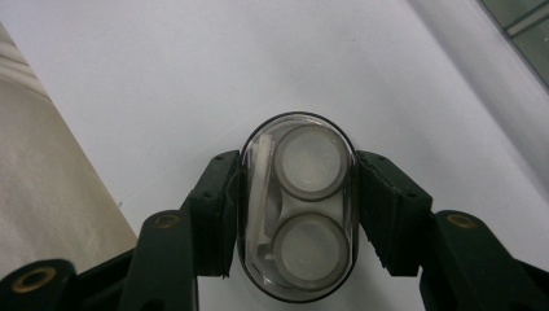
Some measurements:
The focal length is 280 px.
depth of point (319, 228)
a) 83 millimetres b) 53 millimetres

a

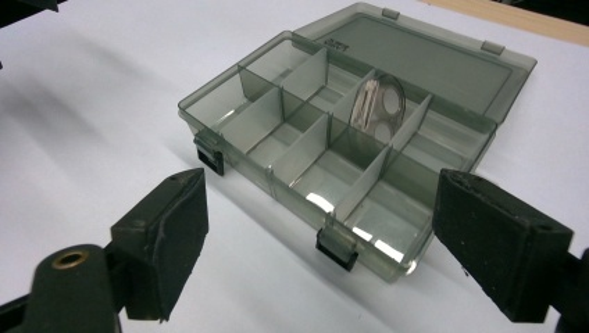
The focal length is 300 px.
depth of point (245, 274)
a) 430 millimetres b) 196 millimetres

b

